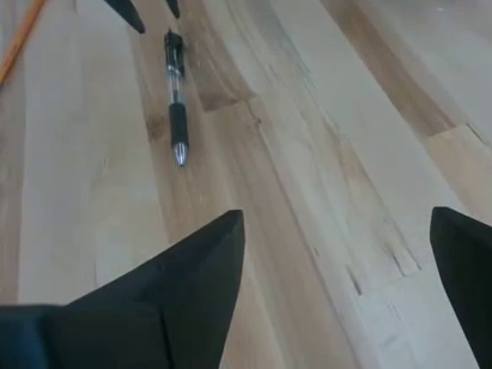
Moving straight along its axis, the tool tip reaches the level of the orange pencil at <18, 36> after 10.6 inches.
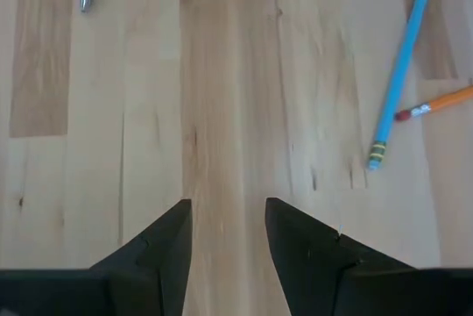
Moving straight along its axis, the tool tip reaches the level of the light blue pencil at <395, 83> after 4.6 inches.
